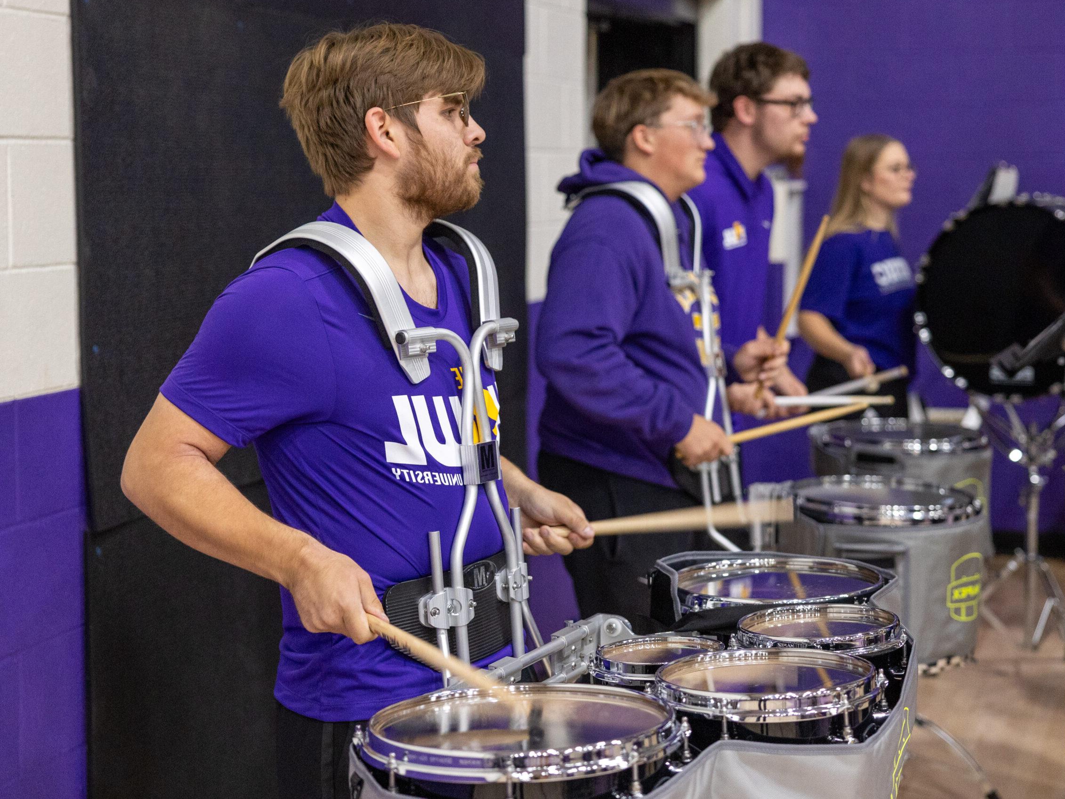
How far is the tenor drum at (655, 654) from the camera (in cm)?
149.0
